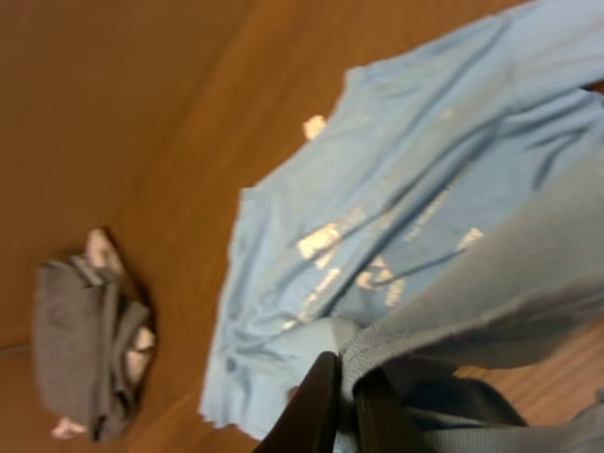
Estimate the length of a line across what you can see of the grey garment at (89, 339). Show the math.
True size ≈ 25.0 cm
Endpoints: (82, 424), (95, 272)
Size in pixels = √((95 − 82)² + (424 − 272)²) = 153 px
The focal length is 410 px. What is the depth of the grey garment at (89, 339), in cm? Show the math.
Depth = focal length × true size ÷ size in pixels = 410 × 25.0 ÷ 153 = 67.0 cm
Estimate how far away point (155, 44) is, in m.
0.56
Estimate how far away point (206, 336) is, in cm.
59.2
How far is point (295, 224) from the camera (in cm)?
50.6
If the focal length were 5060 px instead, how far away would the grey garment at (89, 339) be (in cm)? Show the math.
Depth = focal length × true size ÷ size in pixels = 5060 × 25.0 ÷ 153 = 826.8 cm
